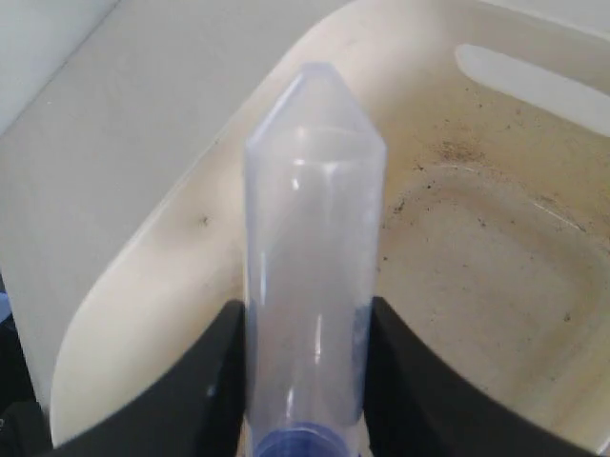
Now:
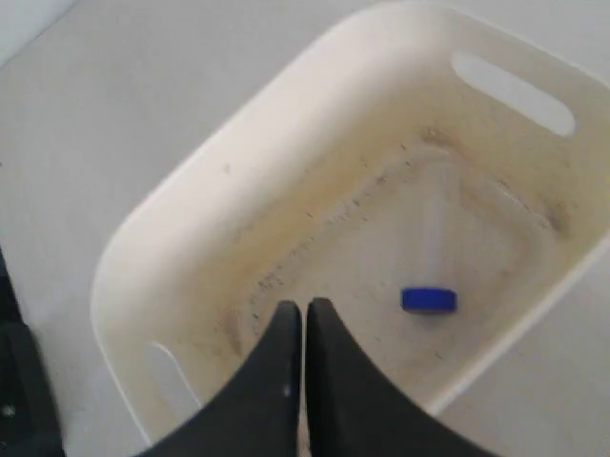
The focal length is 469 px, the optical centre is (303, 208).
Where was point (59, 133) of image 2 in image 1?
[66, 195]
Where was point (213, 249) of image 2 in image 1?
[206, 314]
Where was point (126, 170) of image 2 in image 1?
[130, 227]
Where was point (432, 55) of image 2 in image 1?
[432, 57]
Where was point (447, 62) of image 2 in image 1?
[452, 62]
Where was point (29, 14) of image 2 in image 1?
[36, 80]
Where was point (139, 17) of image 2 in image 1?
[138, 67]
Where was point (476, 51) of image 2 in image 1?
[483, 43]
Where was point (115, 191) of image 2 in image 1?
[120, 251]
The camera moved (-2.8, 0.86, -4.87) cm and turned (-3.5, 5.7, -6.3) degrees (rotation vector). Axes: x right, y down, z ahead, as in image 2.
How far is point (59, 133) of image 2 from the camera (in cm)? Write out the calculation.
In image 1: (66, 195)
Lens distortion: small
Corrected for the turn = (66, 195) rotated by (3.5, -5.7, 6.3) degrees = (7, 134)
Disparity in x = 7 - 59 = -52 px
Pixels from centre = 7 - 303 = -296 px
Depth = (focal length * move right - pixels from centre * move ahead) / disparity = (469 * (-2.8) - (-296) * (-4.87)) / (-52) = (-1313.2 - 1441.52) / (-52) = -2754.72 / (-52) = 53.0 cm
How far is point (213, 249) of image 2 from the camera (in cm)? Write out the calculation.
In image 1: (206, 314)
Lens distortion: small
Corrected for the turn = (206, 314) rotated by (3.5, -5.7, 6.3) degrees = (148, 273)
Disparity in x = 148 - 213 = -65 px
Pixels from centre = 148 - 303 = -155 px
Depth = (focal length * move right - pixels from centre * move ahead) / disparity = (469 * (-2.8) - (-155) * (-4.87)) / (-65) = (-1313.2 - 754.85) / (-65) = -2068.05 / (-65) = 31.8 cm
